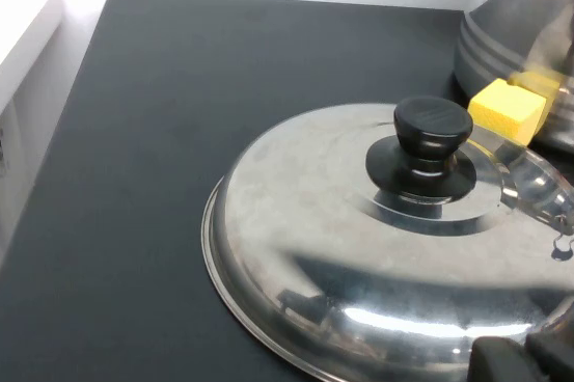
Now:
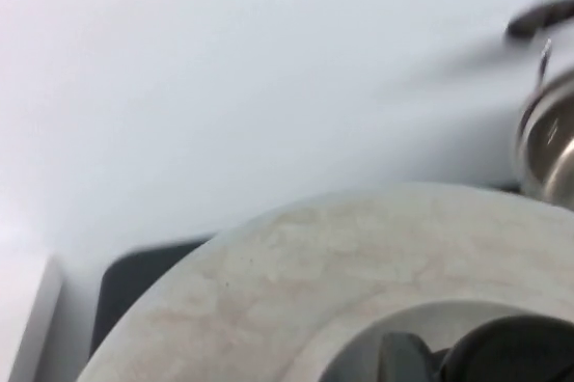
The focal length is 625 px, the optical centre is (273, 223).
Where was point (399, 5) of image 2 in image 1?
out of view
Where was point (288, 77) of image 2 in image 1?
out of view
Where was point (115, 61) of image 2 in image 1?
out of view
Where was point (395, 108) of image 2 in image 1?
out of view
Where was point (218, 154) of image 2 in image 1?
out of view
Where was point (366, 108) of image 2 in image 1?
out of view
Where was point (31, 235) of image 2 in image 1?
out of view
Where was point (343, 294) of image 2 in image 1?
out of view
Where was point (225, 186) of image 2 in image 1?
out of view
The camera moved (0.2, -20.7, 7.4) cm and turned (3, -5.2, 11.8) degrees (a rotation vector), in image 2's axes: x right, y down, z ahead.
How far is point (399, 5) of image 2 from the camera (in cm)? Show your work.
Match in image 1: out of view, so can't triangulate
Depth by eye: about 43.3 cm
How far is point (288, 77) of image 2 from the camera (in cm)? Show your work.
Match in image 1: out of view, so can't triangulate
Depth by eye: about 46.3 cm
